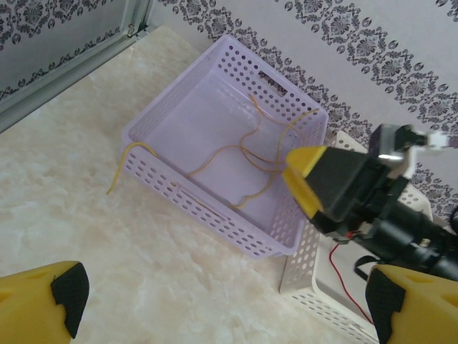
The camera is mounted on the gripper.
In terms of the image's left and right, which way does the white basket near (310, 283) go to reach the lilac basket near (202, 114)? left
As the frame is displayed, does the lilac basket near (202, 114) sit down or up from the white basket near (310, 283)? up
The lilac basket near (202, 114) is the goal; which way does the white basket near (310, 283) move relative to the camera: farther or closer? farther
